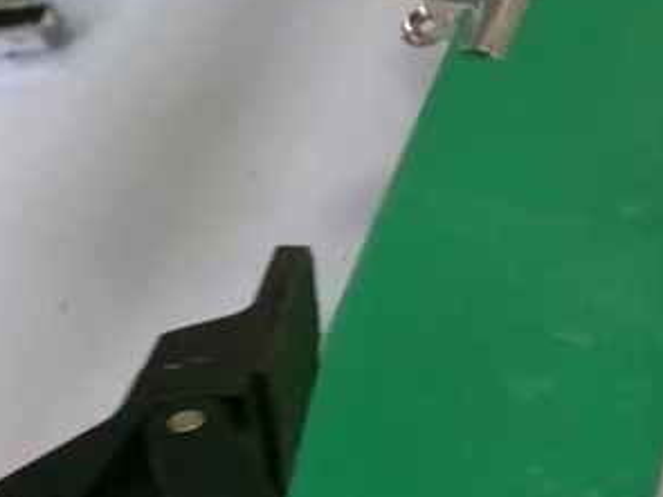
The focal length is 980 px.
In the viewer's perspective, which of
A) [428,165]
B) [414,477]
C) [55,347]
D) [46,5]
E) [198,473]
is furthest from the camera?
[46,5]

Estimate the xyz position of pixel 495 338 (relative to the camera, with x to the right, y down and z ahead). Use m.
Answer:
(0.052, 0.029, 0.306)

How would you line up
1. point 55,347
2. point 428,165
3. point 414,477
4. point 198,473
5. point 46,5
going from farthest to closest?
1. point 46,5
2. point 55,347
3. point 428,165
4. point 414,477
5. point 198,473

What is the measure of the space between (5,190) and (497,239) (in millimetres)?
360

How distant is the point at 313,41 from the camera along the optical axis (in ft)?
1.924

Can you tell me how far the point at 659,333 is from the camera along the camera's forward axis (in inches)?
11.43

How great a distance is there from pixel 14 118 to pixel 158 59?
0.094 m

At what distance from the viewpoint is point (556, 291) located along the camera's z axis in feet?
1.017

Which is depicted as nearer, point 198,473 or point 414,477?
point 198,473

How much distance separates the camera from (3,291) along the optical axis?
1.808ft

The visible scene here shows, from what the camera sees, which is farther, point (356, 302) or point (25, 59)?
point (25, 59)

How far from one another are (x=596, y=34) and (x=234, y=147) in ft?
0.801

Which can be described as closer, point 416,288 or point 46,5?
point 416,288

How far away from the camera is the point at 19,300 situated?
544mm

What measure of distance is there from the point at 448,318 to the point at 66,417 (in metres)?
0.248

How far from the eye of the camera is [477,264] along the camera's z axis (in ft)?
1.067

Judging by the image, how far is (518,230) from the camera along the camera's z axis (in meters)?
0.327

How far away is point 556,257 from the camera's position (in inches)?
12.50

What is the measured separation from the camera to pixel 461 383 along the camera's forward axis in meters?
0.301

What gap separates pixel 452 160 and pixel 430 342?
0.076m

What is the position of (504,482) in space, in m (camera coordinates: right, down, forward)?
(0.050, 0.067, 0.278)

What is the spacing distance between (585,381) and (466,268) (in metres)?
0.058

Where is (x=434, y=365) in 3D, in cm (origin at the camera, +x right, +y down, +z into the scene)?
(3.3, 3.7, 30.7)
